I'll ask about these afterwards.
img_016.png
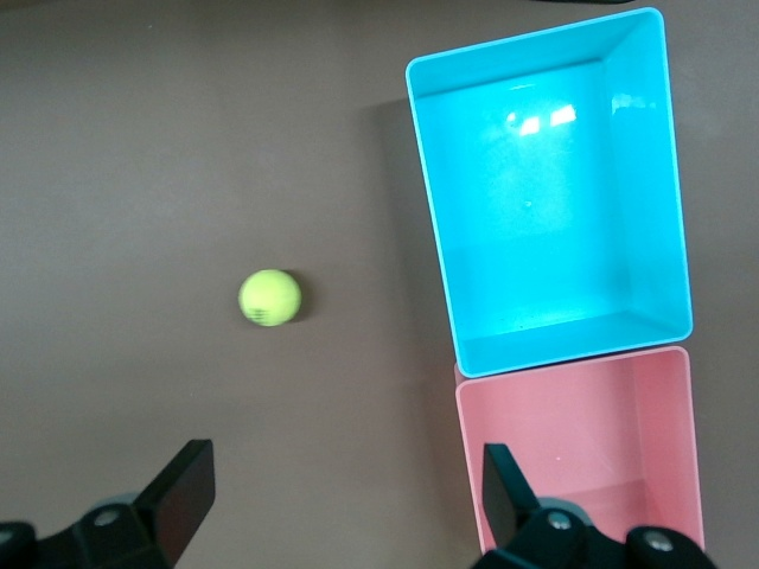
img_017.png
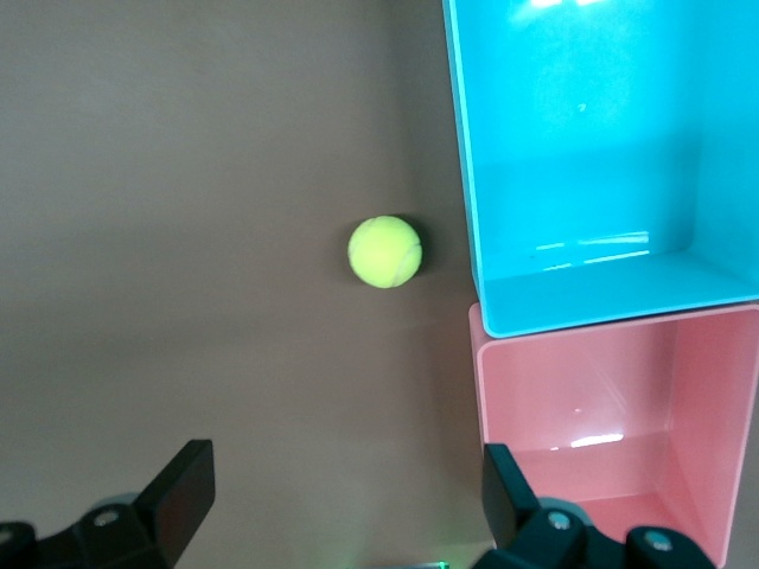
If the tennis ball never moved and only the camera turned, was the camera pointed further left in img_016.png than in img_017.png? no
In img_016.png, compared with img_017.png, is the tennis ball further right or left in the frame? left
